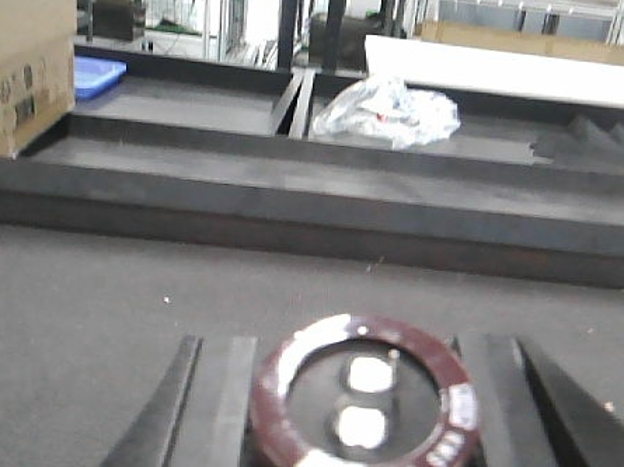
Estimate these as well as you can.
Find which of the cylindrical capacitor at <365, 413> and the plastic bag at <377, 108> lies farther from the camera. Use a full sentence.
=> Of the cylindrical capacitor at <365, 413> and the plastic bag at <377, 108>, the more remote from the camera is the plastic bag.
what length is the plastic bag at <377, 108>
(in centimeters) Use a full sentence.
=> The estimate for the length of the plastic bag at <377, 108> is 28.3 centimeters.
